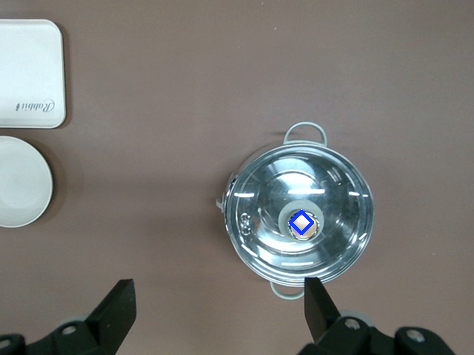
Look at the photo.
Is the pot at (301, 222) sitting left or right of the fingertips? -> right
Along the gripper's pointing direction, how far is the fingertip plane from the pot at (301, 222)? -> 269mm
